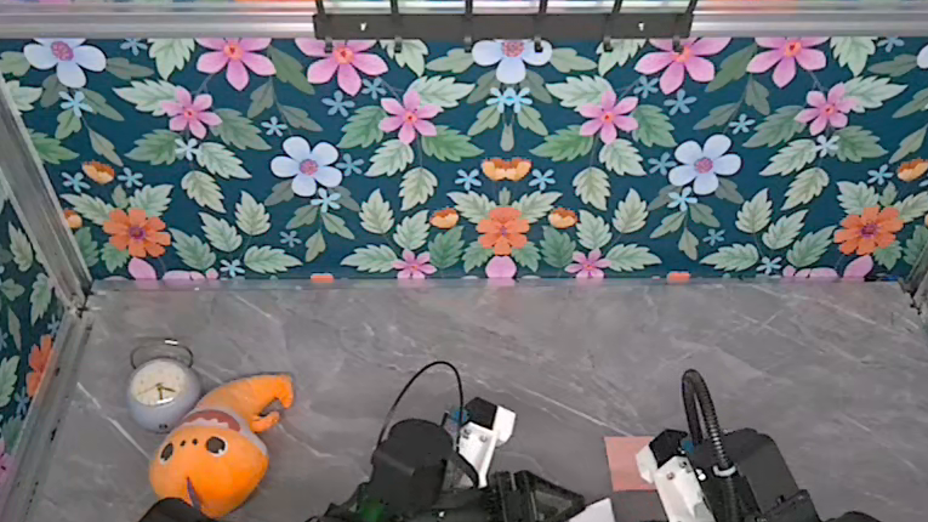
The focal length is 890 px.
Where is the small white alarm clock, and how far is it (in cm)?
(165, 389), 106.4 cm
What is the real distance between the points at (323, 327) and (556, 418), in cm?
33.6
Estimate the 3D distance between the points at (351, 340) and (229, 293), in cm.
19.9
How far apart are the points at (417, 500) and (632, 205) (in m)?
0.584
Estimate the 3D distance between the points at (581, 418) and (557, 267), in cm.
25.6
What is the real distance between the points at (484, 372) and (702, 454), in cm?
47.4
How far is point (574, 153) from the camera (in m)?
1.110
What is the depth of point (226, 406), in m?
1.018
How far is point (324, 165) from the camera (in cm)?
112.0
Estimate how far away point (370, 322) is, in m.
1.187
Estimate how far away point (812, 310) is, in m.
1.207
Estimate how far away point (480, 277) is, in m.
1.259
